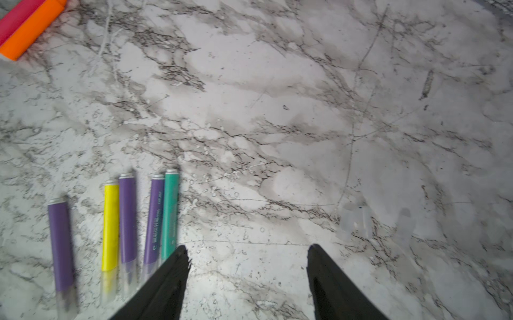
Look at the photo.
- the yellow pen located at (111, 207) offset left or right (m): left 0.168
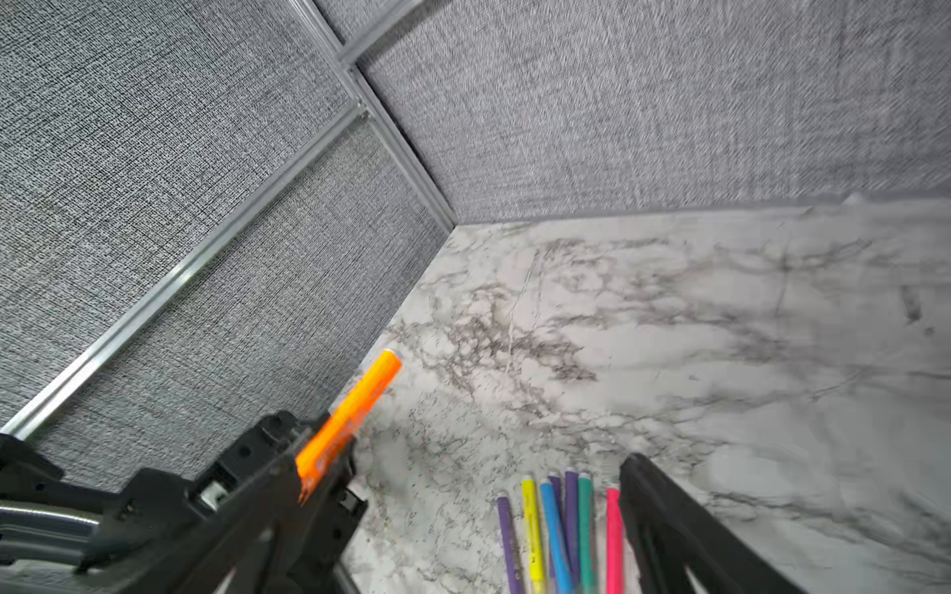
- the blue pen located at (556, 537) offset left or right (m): right 0.098
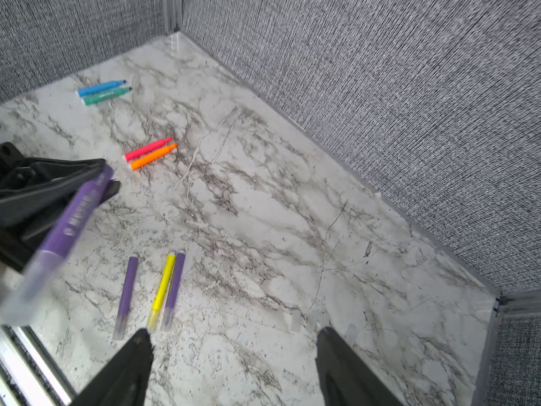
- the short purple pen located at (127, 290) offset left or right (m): left 0.190
